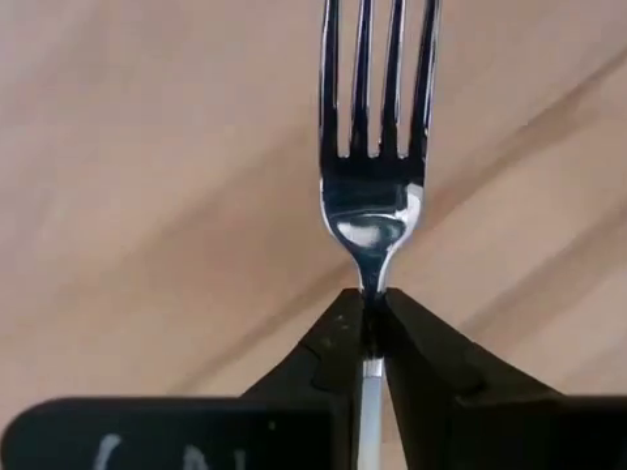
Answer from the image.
Between the spot at (x=478, y=351) and the spot at (x=106, y=298), the one that lies farther from the camera is the spot at (x=106, y=298).
Of the spot at (x=165, y=414) and the spot at (x=497, y=43), the one sitting further away is the spot at (x=497, y=43).
The distance between the lens and the spot at (x=199, y=18) is 0.137 m.
